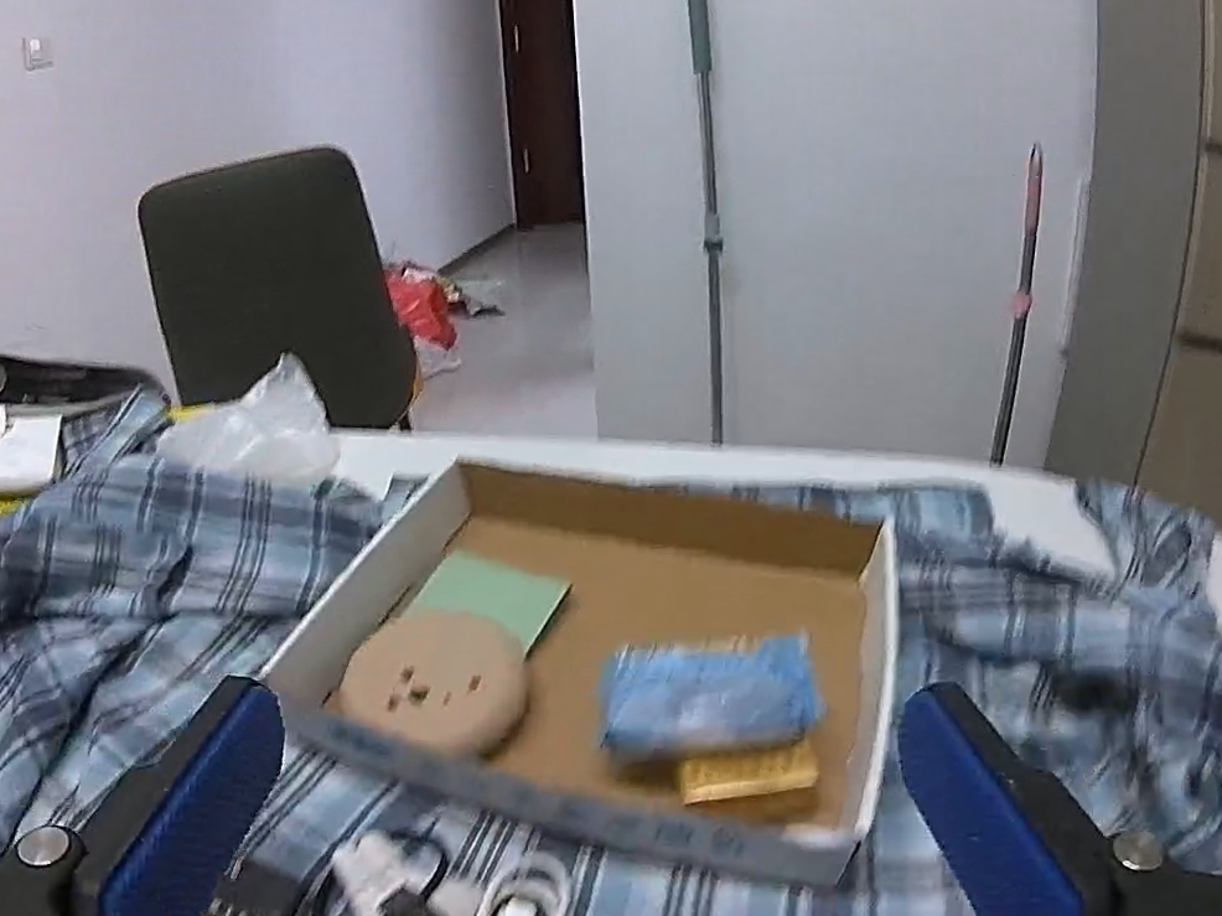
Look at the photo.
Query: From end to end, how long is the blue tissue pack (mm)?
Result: 81 mm
